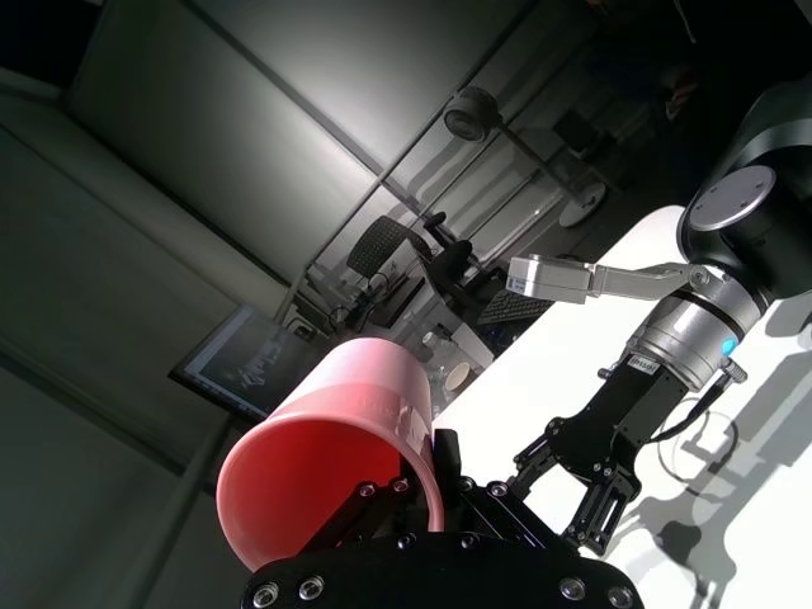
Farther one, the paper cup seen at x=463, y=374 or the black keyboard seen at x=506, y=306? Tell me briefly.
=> The black keyboard, I'd say.
